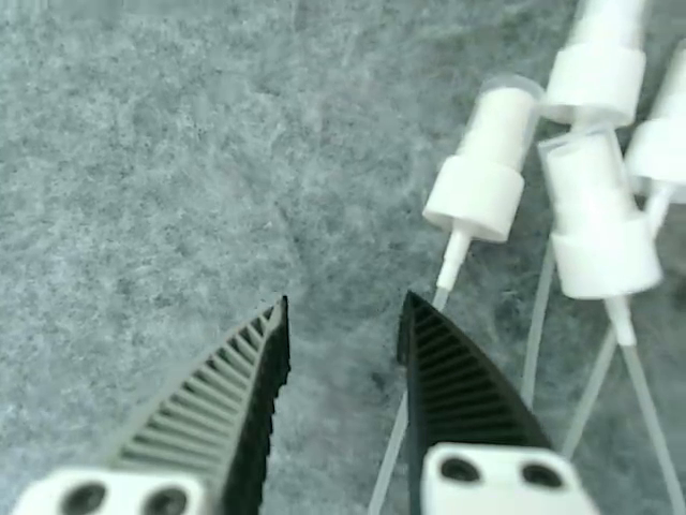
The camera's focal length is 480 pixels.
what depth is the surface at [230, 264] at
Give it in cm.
roughly 13.4 cm
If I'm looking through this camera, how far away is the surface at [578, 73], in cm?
roughly 11.8 cm
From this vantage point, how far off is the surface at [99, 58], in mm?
roughly 133 mm
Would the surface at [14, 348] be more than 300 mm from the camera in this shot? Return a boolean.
false
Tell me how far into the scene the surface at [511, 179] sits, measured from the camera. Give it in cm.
roughly 11.5 cm
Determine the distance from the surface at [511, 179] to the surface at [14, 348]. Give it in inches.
roughly 5.5 in
